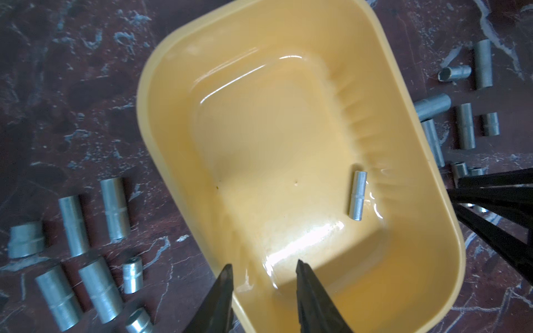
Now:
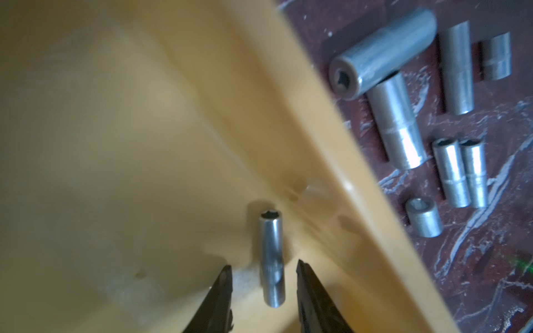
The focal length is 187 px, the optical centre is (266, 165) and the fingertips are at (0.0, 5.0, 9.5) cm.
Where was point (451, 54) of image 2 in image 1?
[461, 117]
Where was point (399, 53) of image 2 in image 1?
[432, 110]
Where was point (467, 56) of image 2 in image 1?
[470, 119]
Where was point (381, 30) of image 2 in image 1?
[424, 99]
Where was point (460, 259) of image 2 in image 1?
[471, 253]
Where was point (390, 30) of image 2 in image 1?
[428, 100]
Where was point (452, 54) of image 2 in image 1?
[462, 117]
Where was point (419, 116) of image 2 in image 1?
[442, 146]
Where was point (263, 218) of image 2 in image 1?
[359, 169]
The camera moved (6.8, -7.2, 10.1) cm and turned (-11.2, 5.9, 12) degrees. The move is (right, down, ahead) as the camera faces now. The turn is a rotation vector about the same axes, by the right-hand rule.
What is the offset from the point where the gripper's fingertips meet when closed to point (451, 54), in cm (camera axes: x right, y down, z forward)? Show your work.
Same point in image 1: (461, 117)
Lens distortion: small
With the camera's turn undone = (461, 117) rotated by (11.2, -5.9, -12) degrees = (422, 44)
Parallax in x = 422 - 451 = -29 px
Pixels from centre = 422 - 266 = 156 px
Depth = (focal length * move right - pixels from centre * move ahead) / parallax = (187 * 6.8 - 156 * 10.1) / (-29) = (1271.6 - 1575.6) / (-29) = -304 / (-29) = 10.5 cm
Right of the camera: about 10.4 cm
Down from the camera: about -5.9 cm
Offset = (right, down, depth) - fingertips = (10.4, -5.9, 10.5) - (0.0, 5.0, 9.5) = (10.4, -10.9, 1.0) cm
Is that point where the fingertips would close? no
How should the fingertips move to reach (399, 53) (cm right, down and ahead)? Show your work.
Same point in image 1: (432, 110)
Lens distortion: small
With the camera's turn undone = (432, 110) rotated by (11.2, -5.9, -12) degrees = (396, 41)
Parallax in y = 41 - 53 = -12 px
Pixels from centre = 41 - 165 = -124 px
Depth = (focal length * move down - pixels from centre * move ahead) / parallax = (187 * (-7.2) - (-124) * 10.1) / (-12) = (-1346.4 - (-1252.4)) / (-12) = -94 / (-12) = 7.8 cm
Right of the camera: about 5.5 cm
Down from the camera: about -4.4 cm
Offset = (right, down, depth) - fingertips = (5.5, -4.4, 7.8) - (0.0, 5.0, 9.5) = (5.5, -9.4, -1.7) cm
Is that point where the fingertips would close? no
